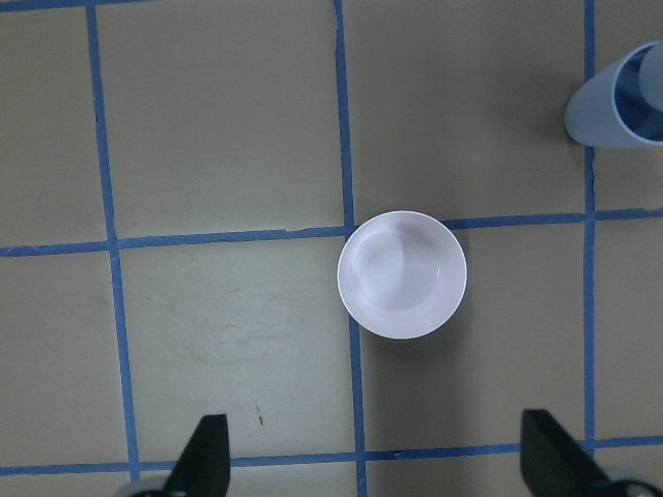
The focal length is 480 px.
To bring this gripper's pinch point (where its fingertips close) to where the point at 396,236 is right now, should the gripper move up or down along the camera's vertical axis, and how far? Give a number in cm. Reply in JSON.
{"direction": "up", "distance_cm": 7.1}

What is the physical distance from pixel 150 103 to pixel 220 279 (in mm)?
186

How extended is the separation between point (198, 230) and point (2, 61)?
0.252m

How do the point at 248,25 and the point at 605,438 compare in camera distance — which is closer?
the point at 248,25

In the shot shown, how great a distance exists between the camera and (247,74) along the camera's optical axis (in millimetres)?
468

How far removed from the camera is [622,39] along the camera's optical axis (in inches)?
18.12

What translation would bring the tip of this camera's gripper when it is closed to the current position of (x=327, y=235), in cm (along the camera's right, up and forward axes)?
(-1.9, 7.2, 32.2)

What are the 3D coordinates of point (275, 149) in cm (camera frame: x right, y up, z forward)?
(-5.8, 10.0, 47.4)

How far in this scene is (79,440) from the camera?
0.505m

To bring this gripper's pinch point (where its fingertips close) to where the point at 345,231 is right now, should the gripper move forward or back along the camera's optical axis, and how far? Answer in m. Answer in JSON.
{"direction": "forward", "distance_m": 0.321}

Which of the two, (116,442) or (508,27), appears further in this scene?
(116,442)

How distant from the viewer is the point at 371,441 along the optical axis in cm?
50.2

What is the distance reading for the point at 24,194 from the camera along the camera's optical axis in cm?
48.1

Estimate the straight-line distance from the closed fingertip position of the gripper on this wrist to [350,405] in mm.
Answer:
354

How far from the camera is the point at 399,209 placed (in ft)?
1.570

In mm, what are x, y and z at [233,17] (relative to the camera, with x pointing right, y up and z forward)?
(-97, 225, 463)

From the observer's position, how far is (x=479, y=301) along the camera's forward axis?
487mm

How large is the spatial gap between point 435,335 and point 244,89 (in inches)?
12.24

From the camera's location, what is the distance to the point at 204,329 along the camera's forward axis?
19.39 inches

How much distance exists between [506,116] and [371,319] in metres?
0.238

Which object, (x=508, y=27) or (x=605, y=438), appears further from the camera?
(x=605, y=438)

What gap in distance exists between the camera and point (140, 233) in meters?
0.484

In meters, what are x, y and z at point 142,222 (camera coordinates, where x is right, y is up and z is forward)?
(-0.193, 0.029, 0.483)

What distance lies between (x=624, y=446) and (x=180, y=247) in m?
0.503

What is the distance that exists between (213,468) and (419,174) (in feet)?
1.275
